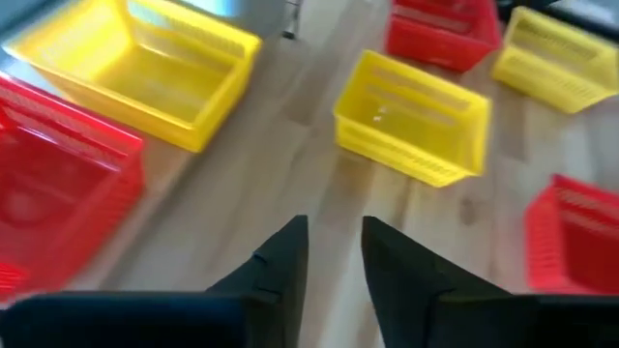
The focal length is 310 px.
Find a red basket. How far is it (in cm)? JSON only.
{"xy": [443, 33], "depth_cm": 40.2}
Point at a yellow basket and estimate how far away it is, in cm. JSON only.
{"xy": [411, 119], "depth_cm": 39.0}
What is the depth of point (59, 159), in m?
0.28
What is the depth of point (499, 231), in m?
0.33
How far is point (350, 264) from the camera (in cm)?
28.8
